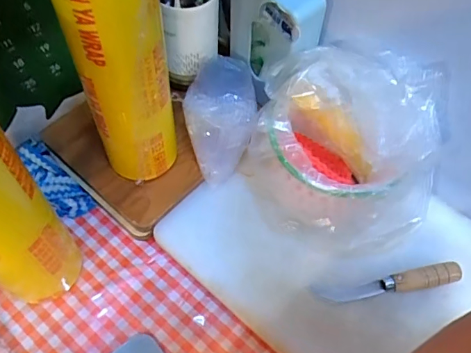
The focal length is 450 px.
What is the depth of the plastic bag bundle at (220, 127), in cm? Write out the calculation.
Edge pixels: (208, 59), (231, 175)
Physical size across the view: about 16.2 cm
Size in pixels = sqrt((231 - 208)^2 + (175 - 59)^2) = 118 px
Distance from the camera = focal length * physical size / size in pixels = 450 * 16.2 / 118 = 61.8 cm
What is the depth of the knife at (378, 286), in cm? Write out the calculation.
Edge pixels: (319, 296), (462, 271)
Physical size across the view: about 17.8 cm
Size in pixels = sqrt((462 - 319)^2 + (296 - 271)^2) = 145 px
Distance from the camera = focal length * physical size / size in pixels = 450 * 17.8 / 145 = 55.2 cm
